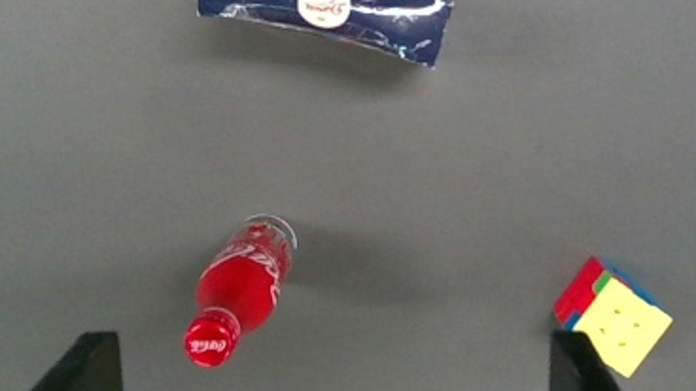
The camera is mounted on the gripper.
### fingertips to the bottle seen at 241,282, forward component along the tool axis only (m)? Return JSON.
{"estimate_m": 0.30}

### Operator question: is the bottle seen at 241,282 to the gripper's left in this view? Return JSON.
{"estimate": true}

